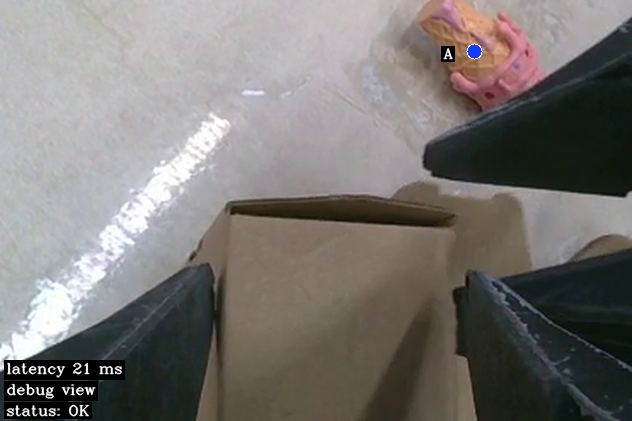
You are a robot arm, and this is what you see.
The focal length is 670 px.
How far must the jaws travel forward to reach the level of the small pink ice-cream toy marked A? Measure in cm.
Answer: Around 15.5 cm.
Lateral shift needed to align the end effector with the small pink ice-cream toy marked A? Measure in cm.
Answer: 5.4 cm right.
